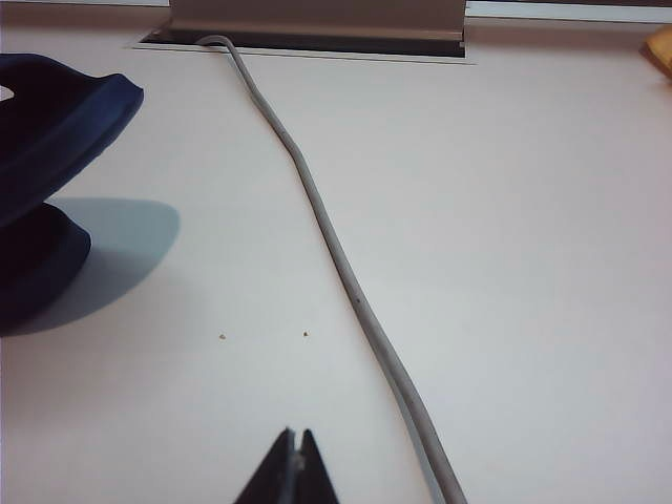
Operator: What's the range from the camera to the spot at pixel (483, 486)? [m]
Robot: approximately 0.188 metres
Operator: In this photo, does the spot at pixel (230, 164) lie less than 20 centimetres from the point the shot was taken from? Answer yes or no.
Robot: no
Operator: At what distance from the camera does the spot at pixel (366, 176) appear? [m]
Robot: approximately 0.349 metres
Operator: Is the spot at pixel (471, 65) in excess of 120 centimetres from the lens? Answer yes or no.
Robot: no
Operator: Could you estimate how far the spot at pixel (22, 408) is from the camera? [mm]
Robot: approximately 215 millimetres
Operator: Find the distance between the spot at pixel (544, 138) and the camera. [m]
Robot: approximately 0.387 metres
